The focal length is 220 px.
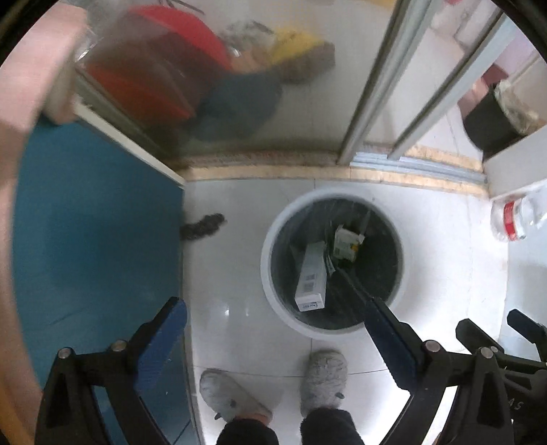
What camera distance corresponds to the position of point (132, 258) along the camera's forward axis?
340 millimetres

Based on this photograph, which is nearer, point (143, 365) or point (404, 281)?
point (143, 365)

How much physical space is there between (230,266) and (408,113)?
2.062 feet

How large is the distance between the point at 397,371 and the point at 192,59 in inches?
17.36

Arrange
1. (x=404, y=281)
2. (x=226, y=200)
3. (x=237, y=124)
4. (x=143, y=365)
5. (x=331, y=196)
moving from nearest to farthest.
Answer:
1. (x=143, y=365)
2. (x=404, y=281)
3. (x=331, y=196)
4. (x=237, y=124)
5. (x=226, y=200)

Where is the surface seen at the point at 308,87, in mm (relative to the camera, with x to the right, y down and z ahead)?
(66, -257, 362)

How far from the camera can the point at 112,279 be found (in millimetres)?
279

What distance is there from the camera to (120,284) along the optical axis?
0.297 metres

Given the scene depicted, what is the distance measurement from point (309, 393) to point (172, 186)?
665mm

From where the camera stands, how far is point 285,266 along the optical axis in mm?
438

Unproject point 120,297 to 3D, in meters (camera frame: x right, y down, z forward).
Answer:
(-0.258, 0.122, 0.293)

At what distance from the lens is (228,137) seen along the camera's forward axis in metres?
0.568

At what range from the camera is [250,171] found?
66.3 cm

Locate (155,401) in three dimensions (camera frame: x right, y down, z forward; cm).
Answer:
(-26.3, 39.2, 31.9)

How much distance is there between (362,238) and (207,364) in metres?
0.572

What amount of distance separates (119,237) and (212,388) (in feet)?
1.648

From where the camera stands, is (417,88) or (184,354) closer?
(417,88)

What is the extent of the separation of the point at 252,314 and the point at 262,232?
23.7 centimetres

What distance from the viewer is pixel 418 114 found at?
413mm

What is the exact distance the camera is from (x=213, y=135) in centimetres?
55.4

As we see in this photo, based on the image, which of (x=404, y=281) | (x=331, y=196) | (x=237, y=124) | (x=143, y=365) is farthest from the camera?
(x=237, y=124)

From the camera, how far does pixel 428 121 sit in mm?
406

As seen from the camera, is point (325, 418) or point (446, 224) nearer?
point (325, 418)
